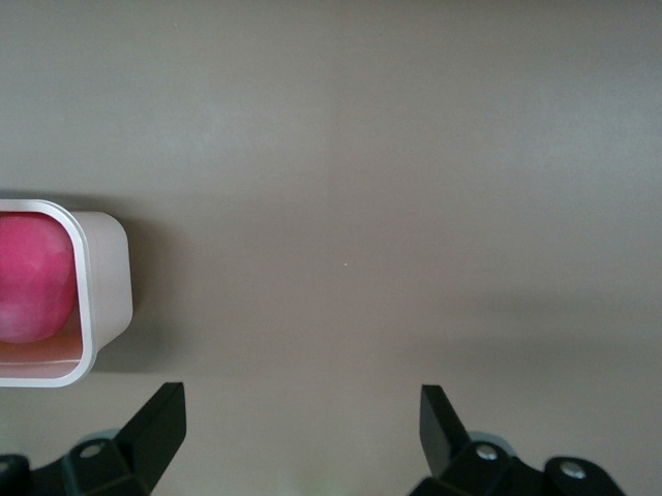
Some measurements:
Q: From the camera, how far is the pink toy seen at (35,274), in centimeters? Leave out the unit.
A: 48.9
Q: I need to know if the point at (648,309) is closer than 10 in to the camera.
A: No.
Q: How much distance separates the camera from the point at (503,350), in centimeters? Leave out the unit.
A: 60.1
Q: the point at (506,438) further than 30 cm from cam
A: Yes.
